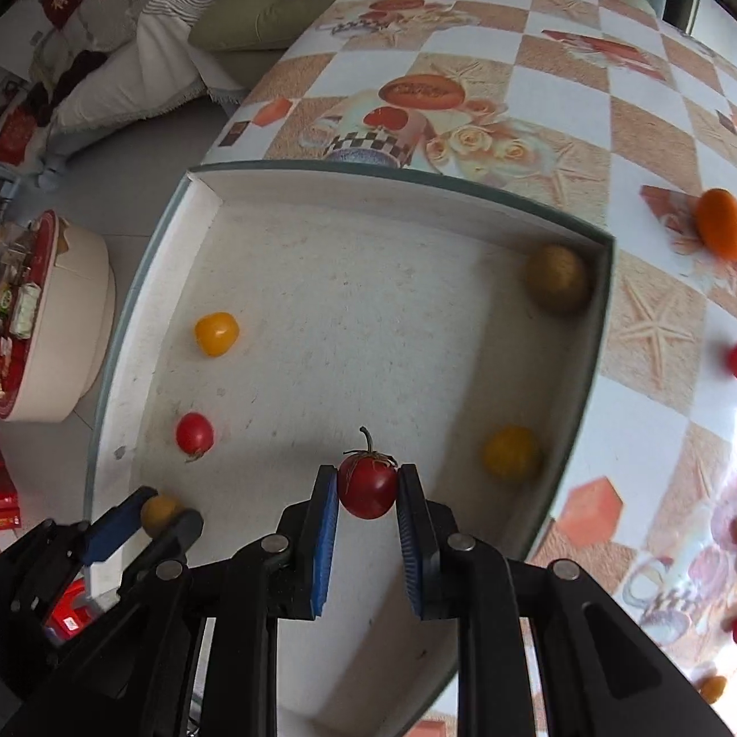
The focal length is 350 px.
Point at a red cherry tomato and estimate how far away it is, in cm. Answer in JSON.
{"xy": [368, 474], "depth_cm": 11.0}
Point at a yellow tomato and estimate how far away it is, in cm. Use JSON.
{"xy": [217, 332], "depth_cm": 14.9}
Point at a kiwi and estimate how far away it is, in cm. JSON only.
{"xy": [555, 271], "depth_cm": 10.8}
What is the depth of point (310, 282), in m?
0.157
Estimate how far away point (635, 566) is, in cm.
10.9
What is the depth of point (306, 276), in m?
0.157
